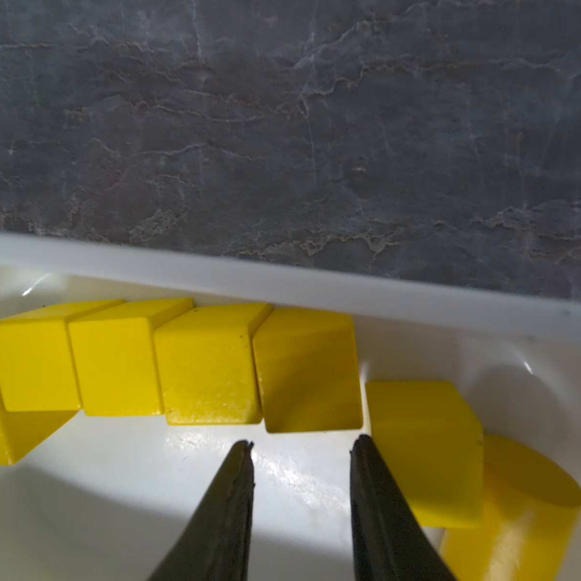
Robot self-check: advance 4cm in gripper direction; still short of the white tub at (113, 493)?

Nope.

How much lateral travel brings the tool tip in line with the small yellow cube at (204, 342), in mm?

Roughly 29mm left for the small yellow cube at (204, 342).

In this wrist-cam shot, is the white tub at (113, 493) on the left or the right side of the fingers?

Left, I think.

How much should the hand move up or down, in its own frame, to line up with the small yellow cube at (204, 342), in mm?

The up/down move of the end effector in its own frame that lines it up with the small yellow cube at (204, 342) is 28mm up.

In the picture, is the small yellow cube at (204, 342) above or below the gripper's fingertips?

In the picture, the small yellow cube at (204, 342) is above the gripper's fingertips.

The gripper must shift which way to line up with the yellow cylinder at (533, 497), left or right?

Right, judging by the image.

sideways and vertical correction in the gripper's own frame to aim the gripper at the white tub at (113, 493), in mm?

In the end effector's frame, pointing the fingers straight at the white tub at (113, 493) calls for a shift of 84mm left and 57mm down.

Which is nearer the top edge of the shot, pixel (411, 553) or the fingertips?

The fingertips are closer to the top edge than pixel (411, 553).

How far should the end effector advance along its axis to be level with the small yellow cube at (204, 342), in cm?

The small yellow cube at (204, 342) is 1.8cm ahead.

